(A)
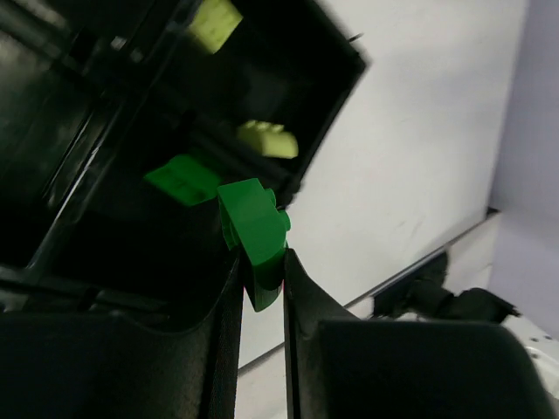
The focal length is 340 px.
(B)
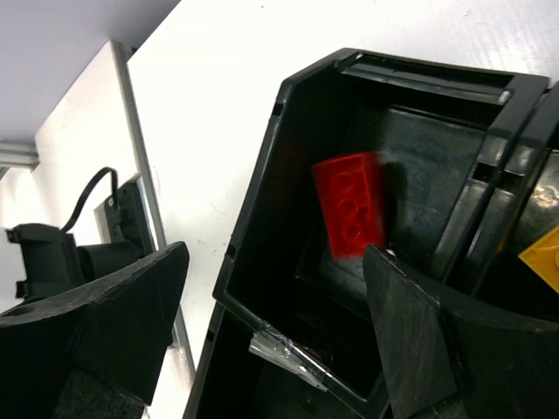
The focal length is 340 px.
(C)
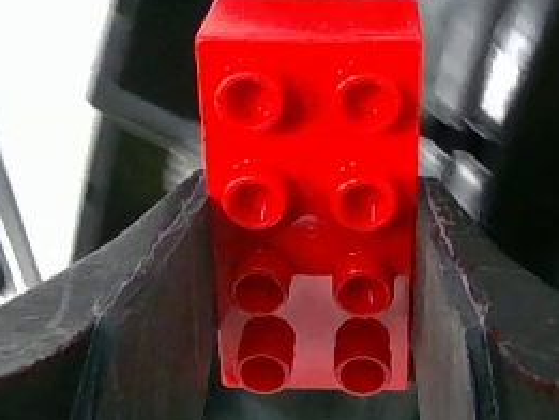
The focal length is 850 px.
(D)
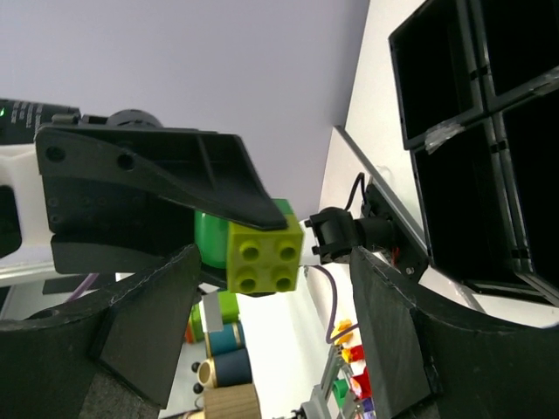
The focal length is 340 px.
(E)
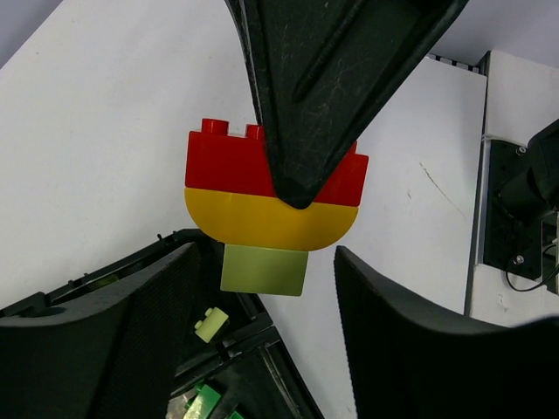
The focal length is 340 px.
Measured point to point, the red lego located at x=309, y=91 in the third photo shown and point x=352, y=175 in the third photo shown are 0.6 in apart.
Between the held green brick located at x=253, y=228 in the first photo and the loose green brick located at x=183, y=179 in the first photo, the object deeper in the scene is the loose green brick.
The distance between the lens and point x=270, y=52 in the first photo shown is 11.9 in.
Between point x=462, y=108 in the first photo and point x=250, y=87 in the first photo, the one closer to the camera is point x=250, y=87 in the first photo.
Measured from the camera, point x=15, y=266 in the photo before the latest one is 30.0 in away.
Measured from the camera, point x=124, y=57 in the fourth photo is 22.5 in away.
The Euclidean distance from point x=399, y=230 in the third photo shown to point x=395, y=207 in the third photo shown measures 0.3 in.
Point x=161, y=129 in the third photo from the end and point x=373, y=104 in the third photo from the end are 5.4 in apart.
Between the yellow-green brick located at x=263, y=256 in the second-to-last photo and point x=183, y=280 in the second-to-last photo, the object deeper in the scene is the yellow-green brick located at x=263, y=256 in the second-to-last photo.
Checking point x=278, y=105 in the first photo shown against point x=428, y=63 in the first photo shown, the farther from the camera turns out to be point x=428, y=63 in the first photo shown.
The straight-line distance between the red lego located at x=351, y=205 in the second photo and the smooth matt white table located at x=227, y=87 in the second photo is 7.6 in.
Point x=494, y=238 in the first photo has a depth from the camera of 28.4 in.
